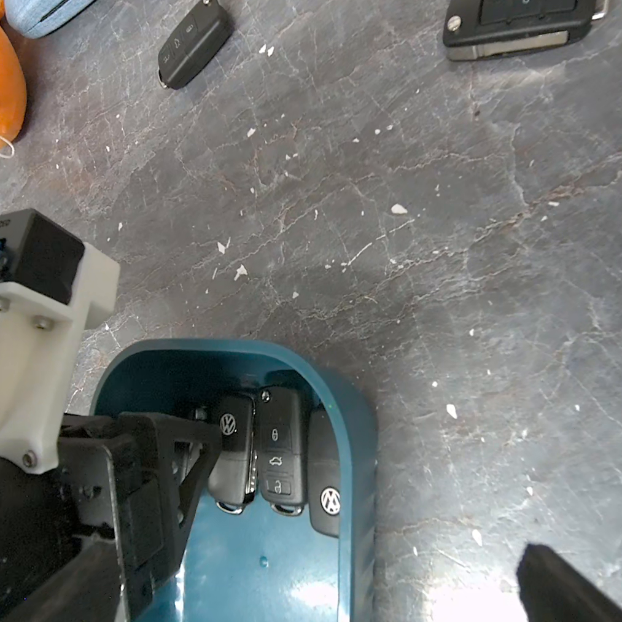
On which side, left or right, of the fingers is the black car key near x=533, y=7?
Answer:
Right.
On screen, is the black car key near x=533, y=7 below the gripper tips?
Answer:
No.
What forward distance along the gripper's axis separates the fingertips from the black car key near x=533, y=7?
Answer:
6.6in.
